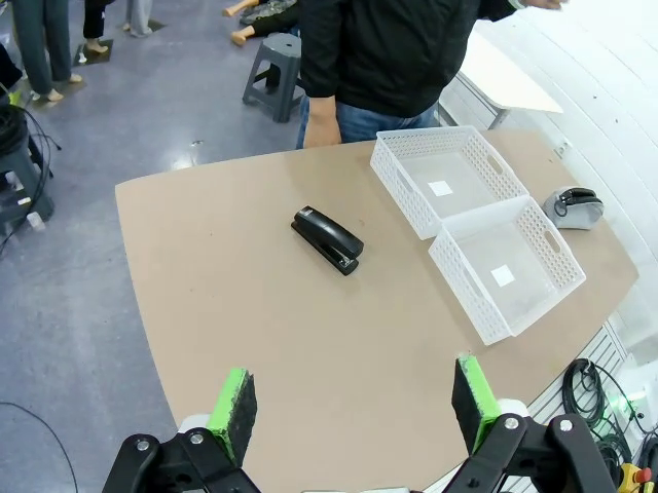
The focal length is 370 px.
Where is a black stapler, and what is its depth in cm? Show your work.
Pixel: (326, 238)
Edge pixels: (317, 250), (340, 225)
Size in the image = sqrt((340 - 317)^2 + (250 - 225)^2) = 34 px
Physical size: about 5.3 cm
Depth = focal length * physical size / size in the image = 370 * 5.3 / 34 = 57.7 cm
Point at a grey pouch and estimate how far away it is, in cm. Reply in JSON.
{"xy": [574, 209], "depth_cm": 76.9}
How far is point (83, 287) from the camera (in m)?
1.289
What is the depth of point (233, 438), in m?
0.112
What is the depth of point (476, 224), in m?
0.656
